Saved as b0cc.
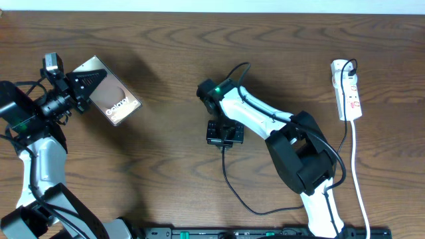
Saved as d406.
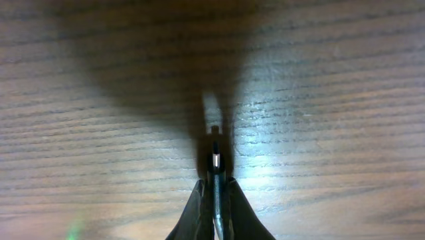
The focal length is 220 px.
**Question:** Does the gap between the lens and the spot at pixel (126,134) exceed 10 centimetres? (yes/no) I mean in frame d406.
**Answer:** No.

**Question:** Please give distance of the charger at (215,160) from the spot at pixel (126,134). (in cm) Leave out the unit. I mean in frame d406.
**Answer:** 3.4

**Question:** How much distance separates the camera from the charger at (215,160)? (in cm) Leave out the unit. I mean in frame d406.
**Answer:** 8.4

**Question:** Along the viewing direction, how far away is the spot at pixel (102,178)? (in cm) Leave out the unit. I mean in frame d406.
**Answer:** 9.5

